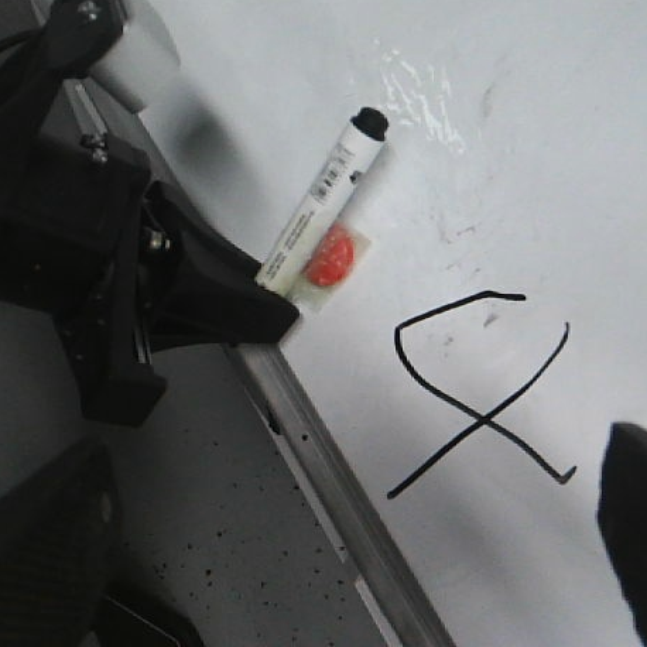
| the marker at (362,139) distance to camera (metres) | 0.278 |
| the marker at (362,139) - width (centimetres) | 1.6 |
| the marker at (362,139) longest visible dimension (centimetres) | 8.9 |
